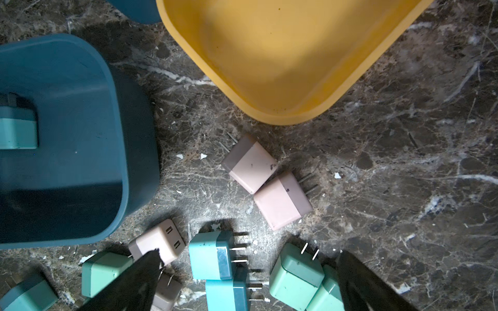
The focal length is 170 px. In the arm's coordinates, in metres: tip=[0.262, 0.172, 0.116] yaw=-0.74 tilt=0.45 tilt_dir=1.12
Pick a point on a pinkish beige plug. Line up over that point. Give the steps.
Pinkish beige plug: at (281, 200)
Spot straight below the gripper: (258, 209)
Gap right in the image ≈ 0.022 m
Gap up in the image ≈ 0.011 m
Image right, in the arm's axes = (cos(yaw), sin(yaw)) = (cos(-0.74), sin(-0.74)) = (0.738, -0.674)
Image up, in the arm's axes = (-sin(yaw), cos(yaw)) = (0.674, 0.738)
Move = gap right × image right + gap up × image up = 0.022 × (0.738, -0.674) + 0.011 × (0.674, 0.738) = (0.024, -0.007) m
New position = tip + move = (0.262, 0.172) + (0.024, -0.007) = (0.286, 0.165) m
Distance to move = √(0.024² + (-0.007)²) = 0.025 m
Lined up already (within 0.02 m)? 0.025 ≥ 0.02, so no
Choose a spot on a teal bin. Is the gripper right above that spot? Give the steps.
Teal bin: at (75, 184)
Spot straight below the gripper: (258, 209)
Gap right in the image ≈ -0.231 m
Gap up in the image ≈ 0.014 m
Image right, in the arm's axes = (cos(yaw), sin(yaw)) = (cos(-0.74), sin(-0.74)) = (0.738, -0.674)
Image up, in the arm's axes = (-sin(yaw), cos(yaw)) = (0.674, 0.738)
Move = gap right × image right + gap up × image up = -0.231 × (0.738, -0.674) + 0.014 × (0.674, 0.738) = (-0.161, 0.166) m
New position = tip + move = (0.262, 0.172) + (-0.161, 0.166) = (0.101, 0.338) m
Distance to move = √((-0.161)² + 0.166²) = 0.231 m
Lined up (within 0.02 m)? 0.231 ≥ 0.02, so no
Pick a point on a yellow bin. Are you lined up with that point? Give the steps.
Yellow bin: at (284, 54)
Spot straight below the gripper: (258, 209)
Gap right in the image ≈ 0.024 m
Gap up in the image ≈ 0.150 m
Image right, in the arm's axes = (cos(yaw), sin(yaw)) = (cos(-0.74), sin(-0.74)) = (0.738, -0.674)
Image up, in the arm's axes = (-sin(yaw), cos(yaw)) = (0.674, 0.738)
Move = gap right × image right + gap up × image up = 0.024 × (0.738, -0.674) + 0.150 × (0.674, 0.738) = (0.119, 0.095) m
New position = tip + move = (0.262, 0.172) + (0.119, 0.095) = (0.381, 0.267) m
Distance to move = √(0.119² + 0.095²) = 0.152 m
Lined up (within 0.02 m)? 0.152 ≥ 0.02, so no
